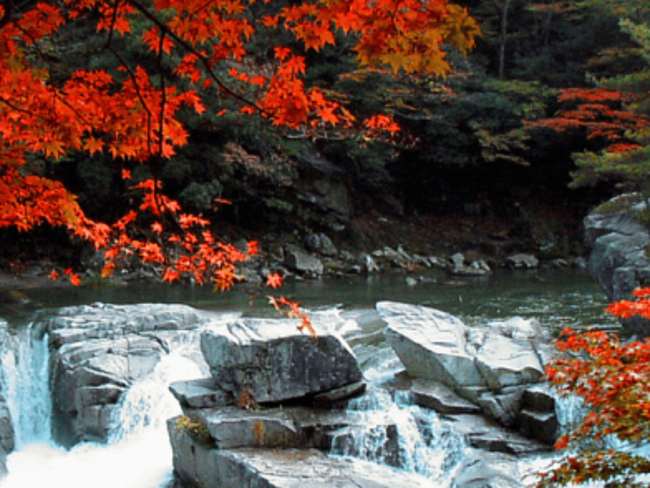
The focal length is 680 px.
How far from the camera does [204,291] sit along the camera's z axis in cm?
1526

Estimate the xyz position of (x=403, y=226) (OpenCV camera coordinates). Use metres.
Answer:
(2.45, -0.53, 21.68)

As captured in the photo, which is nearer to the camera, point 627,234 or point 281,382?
point 281,382

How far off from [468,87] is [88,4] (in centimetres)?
1870

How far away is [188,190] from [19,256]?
4539mm

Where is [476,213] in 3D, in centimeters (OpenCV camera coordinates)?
(487, -97, 2253)

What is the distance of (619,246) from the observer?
12.0 meters

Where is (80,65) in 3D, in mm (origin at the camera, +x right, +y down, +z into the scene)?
(-5552, -4043, 15373)

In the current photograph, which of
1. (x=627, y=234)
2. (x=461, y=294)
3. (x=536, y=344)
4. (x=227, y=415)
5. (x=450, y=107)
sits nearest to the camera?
(x=227, y=415)

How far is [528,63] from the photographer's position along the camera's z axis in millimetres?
21510

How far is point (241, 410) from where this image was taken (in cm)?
733

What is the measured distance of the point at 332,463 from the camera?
672 centimetres

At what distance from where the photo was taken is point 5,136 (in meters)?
3.92

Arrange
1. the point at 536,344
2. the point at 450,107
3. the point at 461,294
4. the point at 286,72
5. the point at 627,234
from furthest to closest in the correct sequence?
the point at 450,107 → the point at 461,294 → the point at 627,234 → the point at 536,344 → the point at 286,72

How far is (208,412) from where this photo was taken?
7276 millimetres

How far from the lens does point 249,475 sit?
6.32 m

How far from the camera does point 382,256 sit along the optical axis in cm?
1986

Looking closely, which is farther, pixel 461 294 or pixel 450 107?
pixel 450 107

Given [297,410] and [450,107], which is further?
[450,107]

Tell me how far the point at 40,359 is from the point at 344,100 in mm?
10646

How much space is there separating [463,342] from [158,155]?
675 centimetres

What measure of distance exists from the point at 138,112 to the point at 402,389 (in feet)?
19.2

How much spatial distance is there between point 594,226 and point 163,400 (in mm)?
8905
